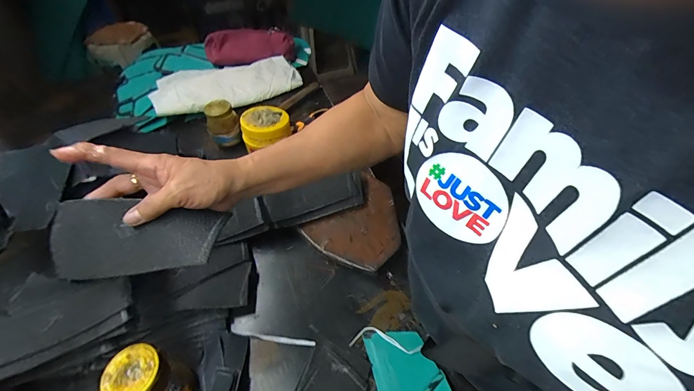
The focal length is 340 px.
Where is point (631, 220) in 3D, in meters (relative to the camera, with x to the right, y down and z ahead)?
(0.120, 0.010, 0.143)

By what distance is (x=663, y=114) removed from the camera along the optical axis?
0.13 meters

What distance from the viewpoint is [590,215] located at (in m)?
0.16

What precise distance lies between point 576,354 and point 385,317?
330 mm

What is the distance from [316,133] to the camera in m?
0.40

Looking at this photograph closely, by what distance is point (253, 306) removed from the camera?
1.643ft

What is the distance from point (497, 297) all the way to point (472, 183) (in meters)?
0.08

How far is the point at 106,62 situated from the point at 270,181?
1.74 metres

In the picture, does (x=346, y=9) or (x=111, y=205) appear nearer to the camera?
(x=111, y=205)

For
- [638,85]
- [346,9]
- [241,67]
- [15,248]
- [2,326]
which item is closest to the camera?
[638,85]

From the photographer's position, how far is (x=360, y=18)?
2050 millimetres

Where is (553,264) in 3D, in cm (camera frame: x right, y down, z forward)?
(10.7, 3.6, 17.6)

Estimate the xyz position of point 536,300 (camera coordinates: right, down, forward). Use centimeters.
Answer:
(10.5, 5.8, 18.7)

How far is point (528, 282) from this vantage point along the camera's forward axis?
0.628ft

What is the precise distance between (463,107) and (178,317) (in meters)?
0.47

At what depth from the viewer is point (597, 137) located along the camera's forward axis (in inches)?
6.13

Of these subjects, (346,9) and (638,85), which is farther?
(346,9)

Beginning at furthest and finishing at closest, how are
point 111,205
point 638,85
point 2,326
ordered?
point 2,326 → point 111,205 → point 638,85

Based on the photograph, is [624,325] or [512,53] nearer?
[624,325]

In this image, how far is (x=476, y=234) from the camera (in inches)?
9.47

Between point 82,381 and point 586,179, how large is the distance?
0.61m

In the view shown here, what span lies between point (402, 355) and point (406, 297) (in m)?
0.08

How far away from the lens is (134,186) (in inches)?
13.81
